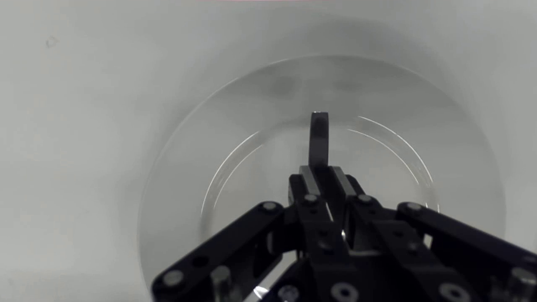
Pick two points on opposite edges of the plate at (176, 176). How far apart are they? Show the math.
Real size: about 22.8 cm
Edges: (146, 182), (483, 136)
Size in the image = sqrt((483 - 146)^2 + (182 - 136)^2) = 340 px
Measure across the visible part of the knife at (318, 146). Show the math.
Real size: about 3.4 cm
Edges: (318, 167), (320, 111)
Size in the image = sqrt((320 - 318)^2 + (167 - 111)^2) = 56 px
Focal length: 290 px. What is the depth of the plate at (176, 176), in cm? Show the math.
Depth = focal length * real size / size in the image = 290 * 22.8 / 340 = 19.4 cm
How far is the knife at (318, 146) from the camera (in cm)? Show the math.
Depth = focal length * real size / size in the image = 290 * 3.4 / 56 = 17.6 cm
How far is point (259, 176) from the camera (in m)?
0.210
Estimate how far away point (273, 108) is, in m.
0.194
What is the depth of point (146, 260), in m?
0.202
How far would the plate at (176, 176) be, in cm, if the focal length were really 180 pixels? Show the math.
Depth = focal length * real size / size in the image = 180 * 22.8 / 340 = 12.1 cm
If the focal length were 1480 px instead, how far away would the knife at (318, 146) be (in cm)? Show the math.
Depth = focal length * real size / size in the image = 1480 * 3.4 / 56 = 89.9 cm
